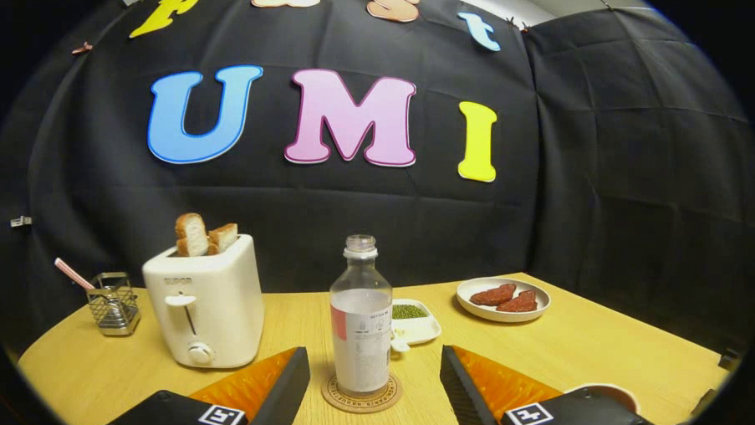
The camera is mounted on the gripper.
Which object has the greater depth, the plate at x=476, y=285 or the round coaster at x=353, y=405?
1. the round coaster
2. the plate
2.
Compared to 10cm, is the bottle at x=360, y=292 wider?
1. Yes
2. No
2.
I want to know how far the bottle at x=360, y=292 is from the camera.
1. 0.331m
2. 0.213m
2.
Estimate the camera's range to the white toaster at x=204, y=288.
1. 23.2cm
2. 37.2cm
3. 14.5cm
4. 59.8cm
1.
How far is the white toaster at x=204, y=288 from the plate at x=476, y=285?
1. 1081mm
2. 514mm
2.
